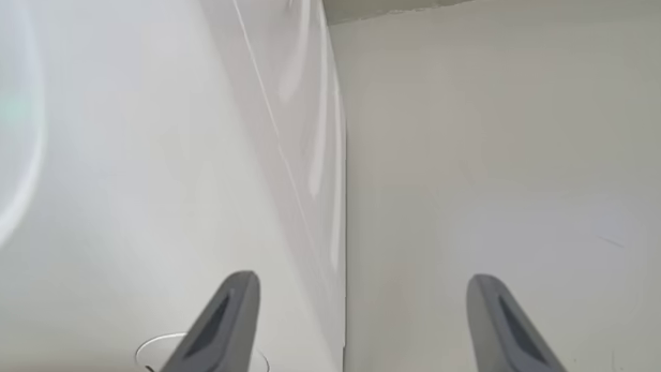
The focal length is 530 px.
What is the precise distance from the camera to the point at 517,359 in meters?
0.081

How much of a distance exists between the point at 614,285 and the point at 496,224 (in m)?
0.128

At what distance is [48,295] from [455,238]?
1.248 feet

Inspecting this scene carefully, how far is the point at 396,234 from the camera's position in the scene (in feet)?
1.894

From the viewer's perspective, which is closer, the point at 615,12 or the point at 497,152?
the point at 497,152

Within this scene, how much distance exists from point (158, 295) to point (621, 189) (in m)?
0.479

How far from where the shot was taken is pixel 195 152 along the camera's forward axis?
0.888 feet

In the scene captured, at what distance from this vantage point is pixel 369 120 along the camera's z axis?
740 mm

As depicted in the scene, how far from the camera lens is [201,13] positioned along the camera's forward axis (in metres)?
0.223

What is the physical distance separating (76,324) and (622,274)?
46.7cm

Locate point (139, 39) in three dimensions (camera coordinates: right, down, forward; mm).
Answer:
(-81, -62, 228)

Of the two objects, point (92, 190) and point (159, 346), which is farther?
point (159, 346)

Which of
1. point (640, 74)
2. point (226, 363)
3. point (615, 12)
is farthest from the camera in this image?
point (615, 12)

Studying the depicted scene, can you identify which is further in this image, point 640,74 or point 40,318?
point 640,74

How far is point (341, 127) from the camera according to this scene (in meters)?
0.655

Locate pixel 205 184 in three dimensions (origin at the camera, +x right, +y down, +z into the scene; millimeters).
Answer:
(-67, 0, 285)

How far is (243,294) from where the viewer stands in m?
0.094

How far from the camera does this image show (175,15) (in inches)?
8.68

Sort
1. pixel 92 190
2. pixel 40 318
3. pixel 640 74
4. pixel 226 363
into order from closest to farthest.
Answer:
1. pixel 226 363
2. pixel 92 190
3. pixel 40 318
4. pixel 640 74

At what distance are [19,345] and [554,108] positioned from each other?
2.081 ft

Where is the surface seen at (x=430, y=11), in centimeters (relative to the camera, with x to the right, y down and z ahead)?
(17.6, -30.8, 94.2)

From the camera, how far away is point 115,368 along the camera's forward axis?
424 mm

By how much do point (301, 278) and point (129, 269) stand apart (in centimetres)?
10.8
